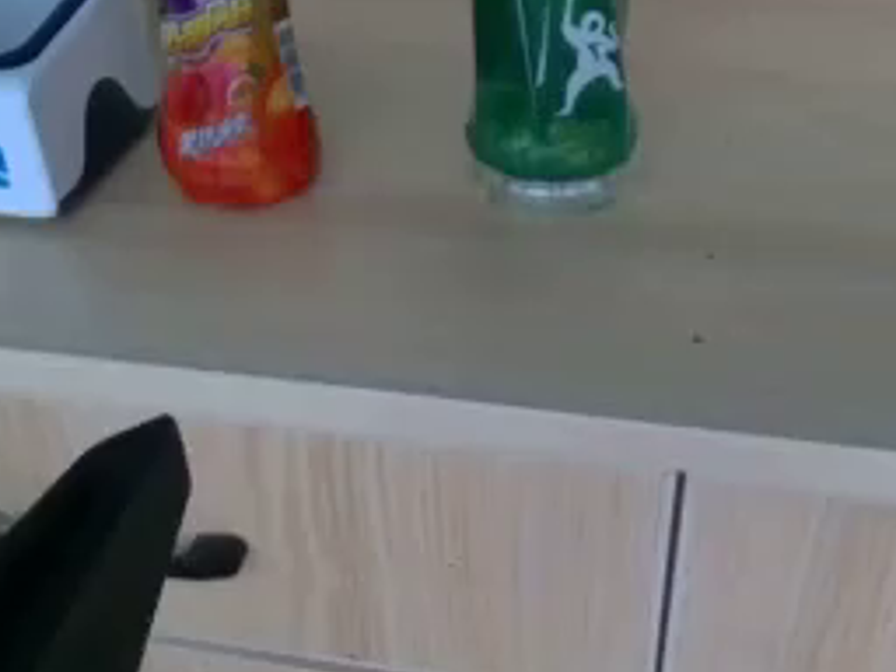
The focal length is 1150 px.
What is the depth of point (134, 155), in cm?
49.6
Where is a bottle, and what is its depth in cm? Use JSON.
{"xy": [236, 127], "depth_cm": 43.7}
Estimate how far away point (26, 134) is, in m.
0.42
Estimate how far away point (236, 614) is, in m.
0.47
